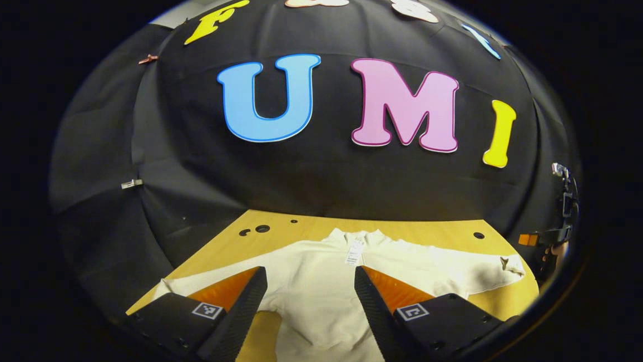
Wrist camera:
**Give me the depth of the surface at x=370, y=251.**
Estimated at 452 mm.

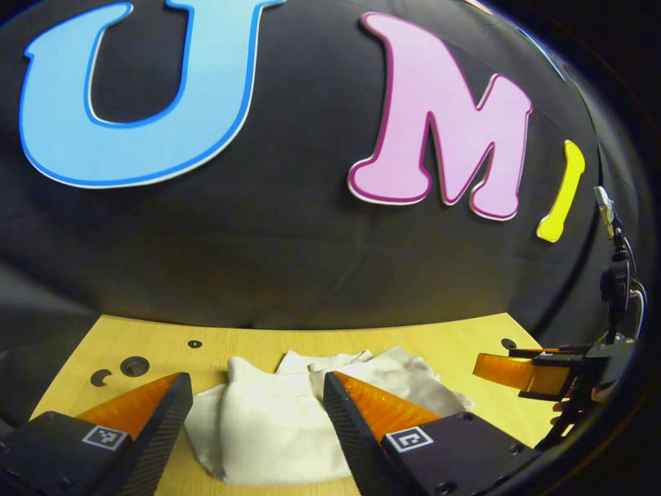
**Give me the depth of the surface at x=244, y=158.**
Estimated at 250 mm.

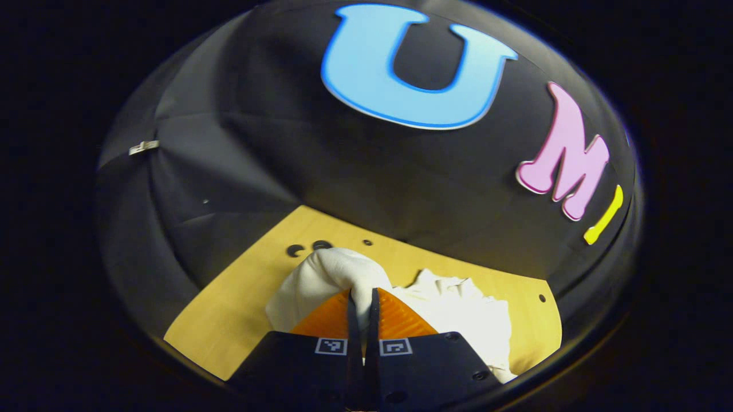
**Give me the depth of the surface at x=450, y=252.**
Estimated at 478 mm.

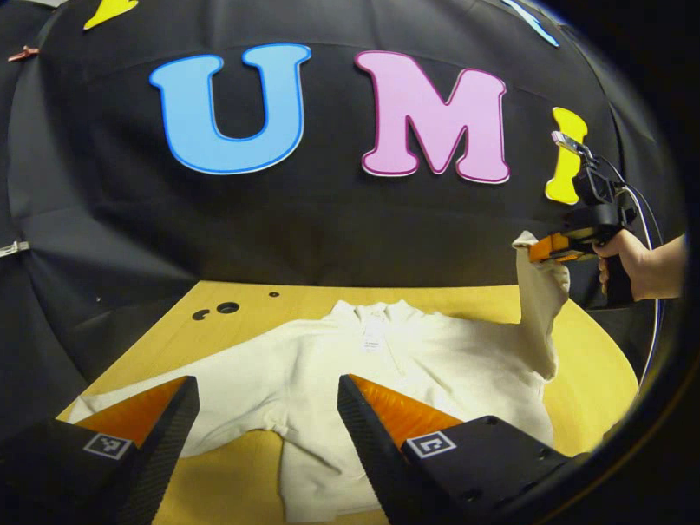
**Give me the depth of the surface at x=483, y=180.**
Estimated at 548 mm.

